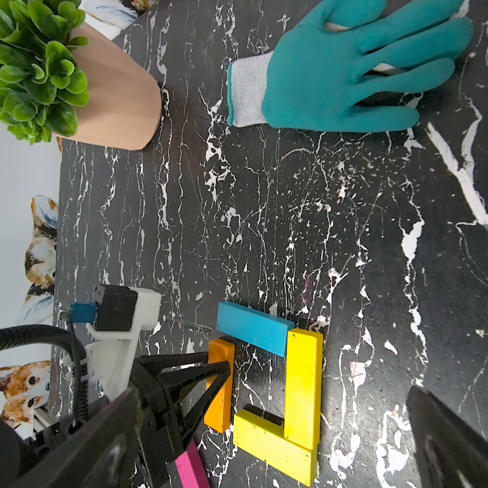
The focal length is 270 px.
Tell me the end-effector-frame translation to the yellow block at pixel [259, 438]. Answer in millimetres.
left 18, down 188 and forward 100
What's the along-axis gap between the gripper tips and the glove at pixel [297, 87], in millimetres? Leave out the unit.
221
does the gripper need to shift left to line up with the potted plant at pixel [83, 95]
yep
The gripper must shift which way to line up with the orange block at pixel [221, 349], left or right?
left
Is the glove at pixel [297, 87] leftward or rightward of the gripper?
right
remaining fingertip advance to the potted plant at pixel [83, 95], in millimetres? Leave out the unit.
253
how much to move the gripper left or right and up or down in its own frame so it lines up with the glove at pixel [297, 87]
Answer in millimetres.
right 16 and up 98
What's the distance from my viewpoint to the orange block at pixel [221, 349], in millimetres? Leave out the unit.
296
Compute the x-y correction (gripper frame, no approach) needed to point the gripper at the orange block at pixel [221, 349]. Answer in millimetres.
left 62 and down 137
